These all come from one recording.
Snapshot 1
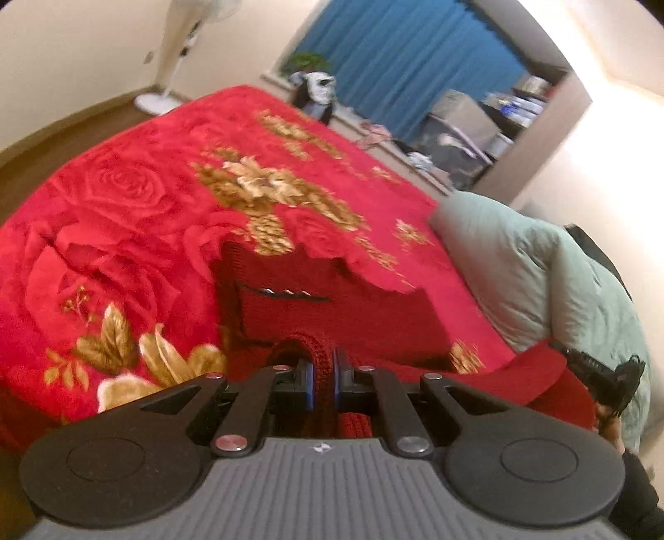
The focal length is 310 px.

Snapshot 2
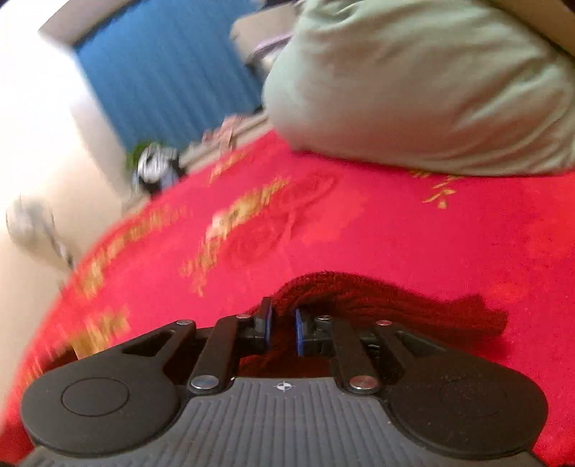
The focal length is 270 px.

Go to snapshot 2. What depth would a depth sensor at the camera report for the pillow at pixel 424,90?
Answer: 278 mm
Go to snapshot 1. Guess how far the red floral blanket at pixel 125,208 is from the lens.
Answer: 399 mm
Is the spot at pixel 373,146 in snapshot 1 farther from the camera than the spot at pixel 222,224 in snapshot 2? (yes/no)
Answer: Yes
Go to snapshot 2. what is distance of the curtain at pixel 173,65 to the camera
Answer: 1827 mm
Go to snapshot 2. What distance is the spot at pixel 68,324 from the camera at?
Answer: 543 mm
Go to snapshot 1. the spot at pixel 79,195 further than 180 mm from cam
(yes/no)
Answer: Yes
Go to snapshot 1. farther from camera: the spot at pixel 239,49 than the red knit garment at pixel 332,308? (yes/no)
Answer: Yes
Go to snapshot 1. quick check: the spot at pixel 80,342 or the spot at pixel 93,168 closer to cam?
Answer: The spot at pixel 80,342
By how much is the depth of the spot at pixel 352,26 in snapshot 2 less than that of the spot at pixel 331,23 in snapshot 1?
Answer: 1732 mm
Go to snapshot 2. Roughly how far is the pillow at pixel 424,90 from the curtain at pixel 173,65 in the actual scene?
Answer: 2341 mm
